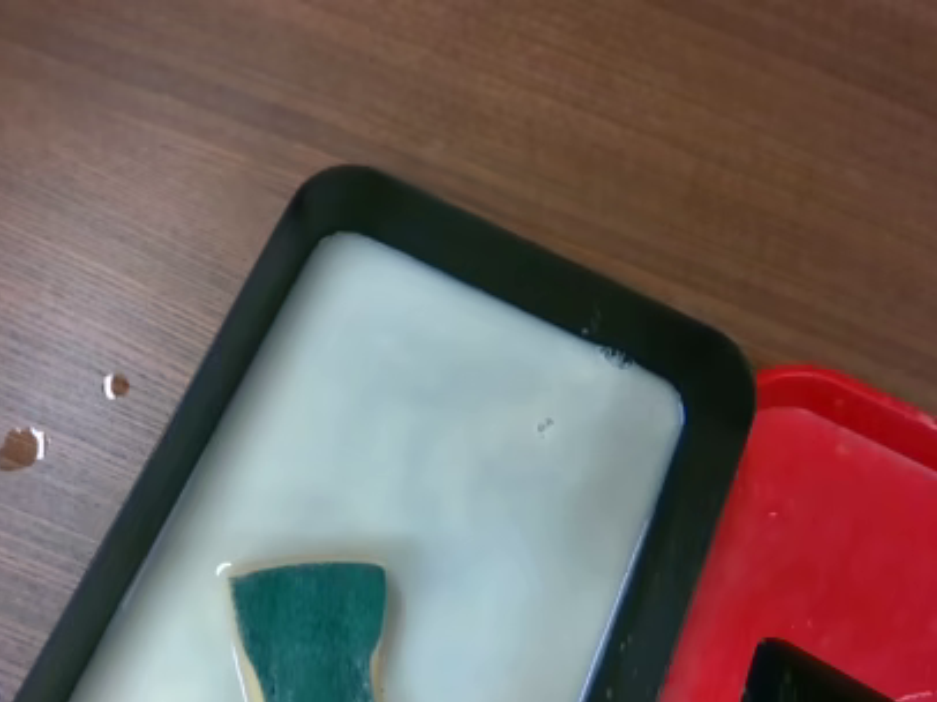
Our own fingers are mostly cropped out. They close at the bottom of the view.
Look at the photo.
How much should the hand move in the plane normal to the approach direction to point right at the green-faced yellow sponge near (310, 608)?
Left: 20 millimetres and down: 96 millimetres
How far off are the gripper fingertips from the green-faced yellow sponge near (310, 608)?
161 millimetres
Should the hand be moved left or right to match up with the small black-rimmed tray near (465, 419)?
Right
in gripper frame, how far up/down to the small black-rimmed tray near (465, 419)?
Down: 62 millimetres
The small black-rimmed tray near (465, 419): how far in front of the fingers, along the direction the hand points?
201 millimetres
